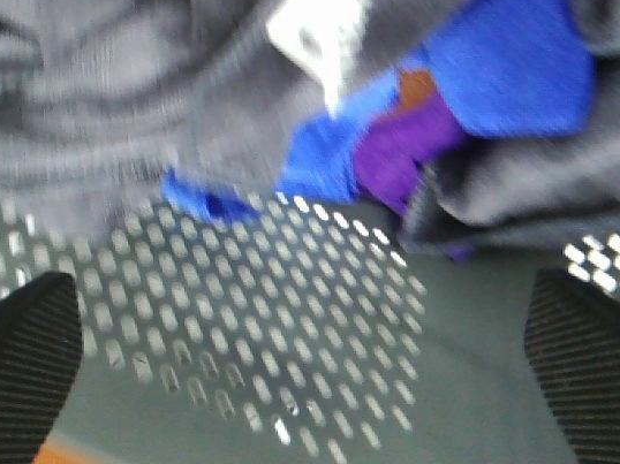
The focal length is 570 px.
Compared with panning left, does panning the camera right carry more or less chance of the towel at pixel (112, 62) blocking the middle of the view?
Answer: less
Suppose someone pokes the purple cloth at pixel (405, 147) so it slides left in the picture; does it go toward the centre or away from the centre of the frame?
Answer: toward the centre
